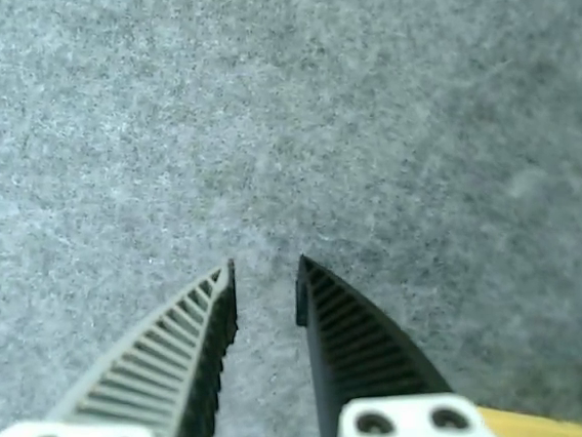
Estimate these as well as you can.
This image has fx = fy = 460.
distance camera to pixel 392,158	15 cm
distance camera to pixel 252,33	15 cm
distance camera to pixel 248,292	15 cm
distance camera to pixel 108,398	8 cm
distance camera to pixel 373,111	15 cm
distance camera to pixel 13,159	16 cm
